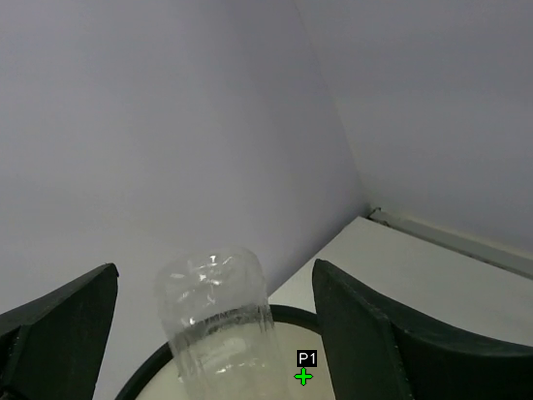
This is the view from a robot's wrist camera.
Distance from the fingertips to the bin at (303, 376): 5.4 inches.
